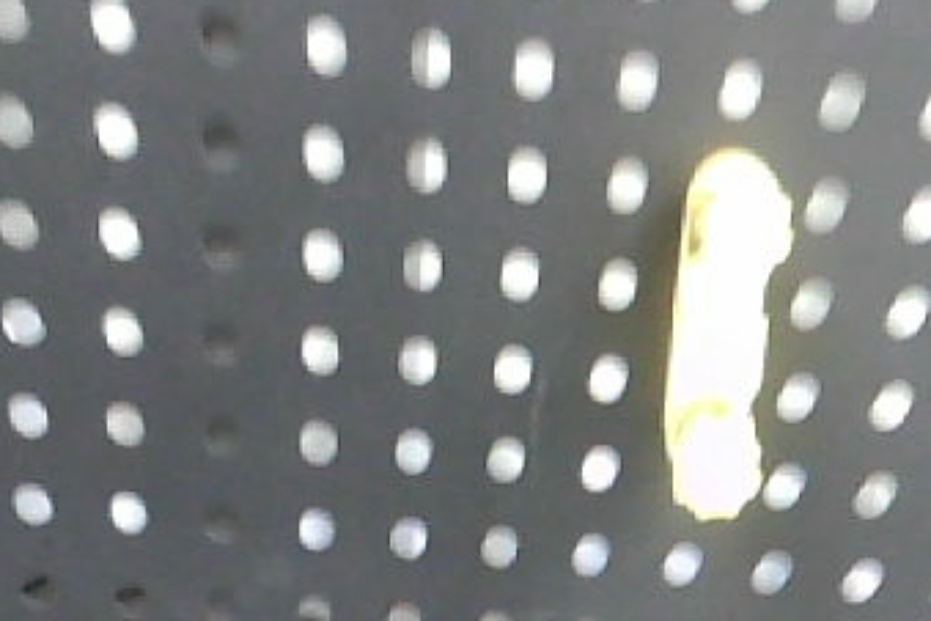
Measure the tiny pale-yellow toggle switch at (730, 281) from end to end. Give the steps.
Physical span ≈ 6.1 cm
Edge pixels: (703, 520), (745, 152)
Span in pixels = √((745 − 703)² + (520 − 152)²) = 370 px
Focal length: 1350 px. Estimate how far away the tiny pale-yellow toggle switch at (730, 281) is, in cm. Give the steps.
Distance = focal length × physical span / span in pixels = 1350 × 6.1 / 370 = 22.3 cm
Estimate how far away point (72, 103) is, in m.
0.218
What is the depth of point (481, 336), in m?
0.230
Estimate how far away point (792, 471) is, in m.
0.238
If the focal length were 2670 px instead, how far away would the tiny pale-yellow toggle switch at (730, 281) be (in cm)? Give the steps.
Distance = focal length × physical span / span in pixels = 2670 × 6.1 / 370 = 44.0 cm
